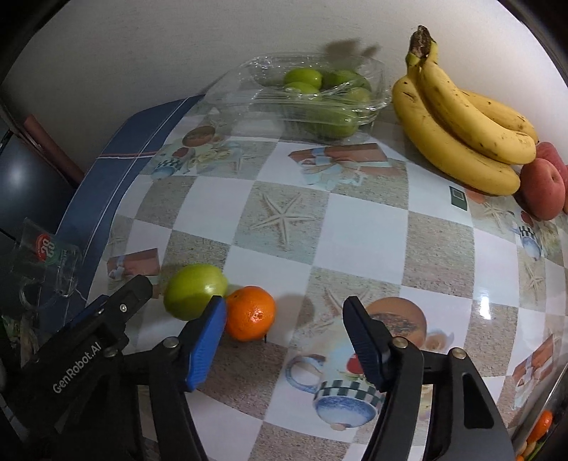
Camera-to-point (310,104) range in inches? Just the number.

6.3

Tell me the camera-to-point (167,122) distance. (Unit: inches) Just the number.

11.6

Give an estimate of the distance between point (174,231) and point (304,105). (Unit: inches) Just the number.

6.5

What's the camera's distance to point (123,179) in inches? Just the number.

10.1

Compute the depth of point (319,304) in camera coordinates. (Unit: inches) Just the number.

5.7

